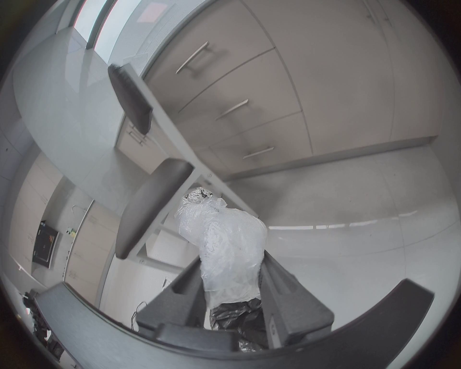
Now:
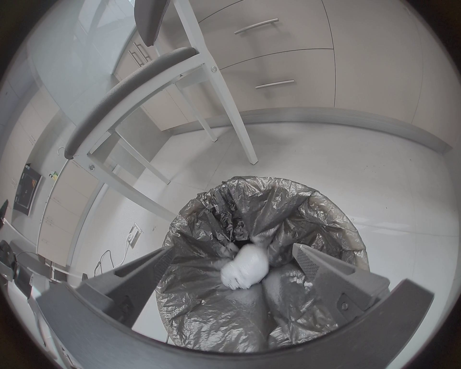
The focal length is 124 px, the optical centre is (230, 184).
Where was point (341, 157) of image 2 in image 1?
[326, 199]
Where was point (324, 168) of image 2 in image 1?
[312, 214]
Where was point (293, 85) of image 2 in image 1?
[274, 148]
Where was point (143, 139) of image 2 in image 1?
hidden
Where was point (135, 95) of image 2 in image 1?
[162, 216]
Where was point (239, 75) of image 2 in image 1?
[228, 148]
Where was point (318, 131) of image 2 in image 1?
[304, 175]
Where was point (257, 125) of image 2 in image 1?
[253, 178]
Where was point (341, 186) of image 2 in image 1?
[328, 228]
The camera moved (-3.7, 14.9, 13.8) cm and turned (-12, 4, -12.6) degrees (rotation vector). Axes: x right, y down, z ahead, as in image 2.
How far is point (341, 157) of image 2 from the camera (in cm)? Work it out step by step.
Same point in image 1: (326, 199)
Lens distortion: too large to triangulate
Depth by eye ~ 35.3 cm
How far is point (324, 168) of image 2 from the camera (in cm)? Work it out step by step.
Same point in image 1: (312, 214)
Lens distortion: too large to triangulate
Depth by eye ~ 36.3 cm
